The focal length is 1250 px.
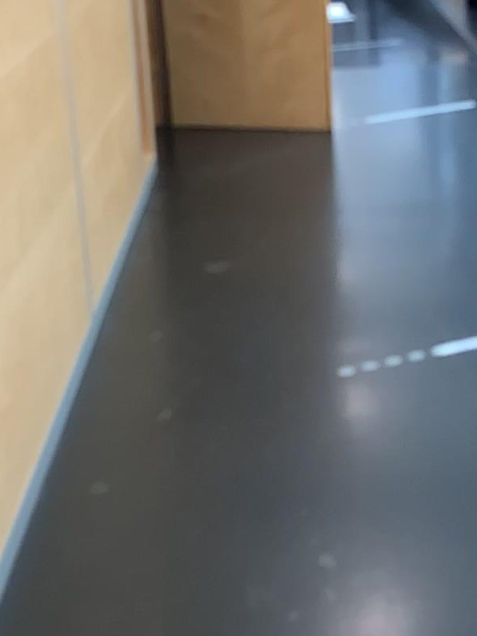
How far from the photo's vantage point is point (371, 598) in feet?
8.90

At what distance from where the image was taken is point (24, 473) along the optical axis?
3124mm

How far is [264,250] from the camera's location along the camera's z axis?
476 centimetres

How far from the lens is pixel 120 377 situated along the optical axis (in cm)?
382

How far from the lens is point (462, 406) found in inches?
138

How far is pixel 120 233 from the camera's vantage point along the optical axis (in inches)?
184

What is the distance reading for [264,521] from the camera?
3033 mm

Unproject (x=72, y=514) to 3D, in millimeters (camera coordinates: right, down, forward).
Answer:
(-403, 473, 3098)

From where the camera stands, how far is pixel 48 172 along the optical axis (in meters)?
3.46

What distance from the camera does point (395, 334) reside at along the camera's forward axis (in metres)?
3.98
